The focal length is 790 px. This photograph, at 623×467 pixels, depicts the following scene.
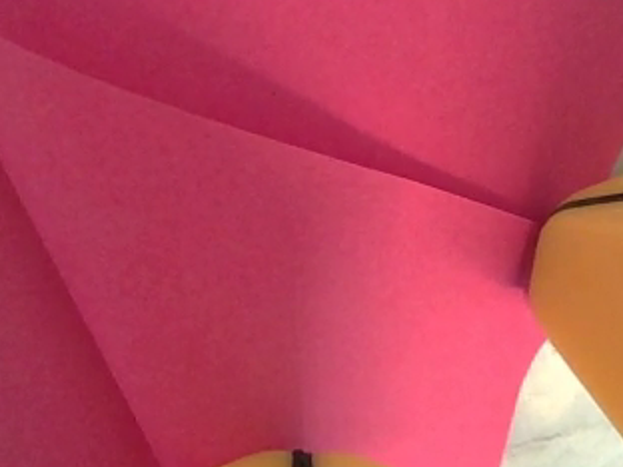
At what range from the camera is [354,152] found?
0.090 m

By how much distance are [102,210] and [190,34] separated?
0.019 metres

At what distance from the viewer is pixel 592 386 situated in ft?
0.311

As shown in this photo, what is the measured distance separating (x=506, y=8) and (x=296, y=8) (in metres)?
0.029

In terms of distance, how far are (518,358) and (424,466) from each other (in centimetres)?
2.1

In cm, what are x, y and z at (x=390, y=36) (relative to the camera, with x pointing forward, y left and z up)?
(8.7, -0.9, 2.2)

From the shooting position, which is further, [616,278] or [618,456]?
[618,456]

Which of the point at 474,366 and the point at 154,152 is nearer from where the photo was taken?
the point at 154,152

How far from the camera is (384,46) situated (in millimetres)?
87

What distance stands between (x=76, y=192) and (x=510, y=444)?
8.0 cm

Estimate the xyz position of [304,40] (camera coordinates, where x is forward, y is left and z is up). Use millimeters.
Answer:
(82, 1, 20)

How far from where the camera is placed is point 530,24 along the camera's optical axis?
96mm

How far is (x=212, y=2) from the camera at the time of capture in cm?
7.6

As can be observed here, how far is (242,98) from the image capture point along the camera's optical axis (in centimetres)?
8.1

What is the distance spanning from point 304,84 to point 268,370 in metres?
0.033

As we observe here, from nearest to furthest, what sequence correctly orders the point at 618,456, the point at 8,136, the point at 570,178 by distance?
1. the point at 8,136
2. the point at 570,178
3. the point at 618,456

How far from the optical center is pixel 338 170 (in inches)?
3.48

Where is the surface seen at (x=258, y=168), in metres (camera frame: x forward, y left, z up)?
(0.084, 0.006, 0.007)

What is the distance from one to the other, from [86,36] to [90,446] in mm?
43

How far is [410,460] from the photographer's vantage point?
108mm

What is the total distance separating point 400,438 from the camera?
106 millimetres

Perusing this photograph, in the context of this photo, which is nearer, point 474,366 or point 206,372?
point 206,372

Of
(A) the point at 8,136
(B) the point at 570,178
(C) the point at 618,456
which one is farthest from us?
(C) the point at 618,456
